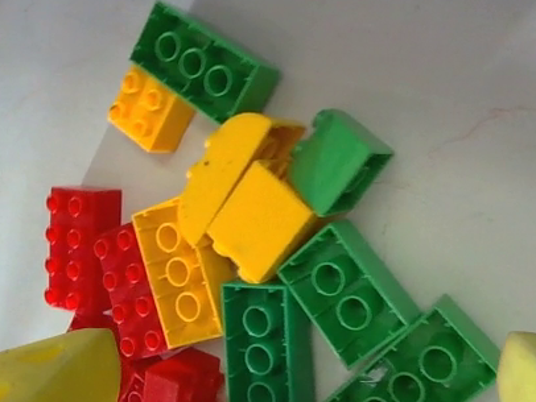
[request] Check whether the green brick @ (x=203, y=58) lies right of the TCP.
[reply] Nope.
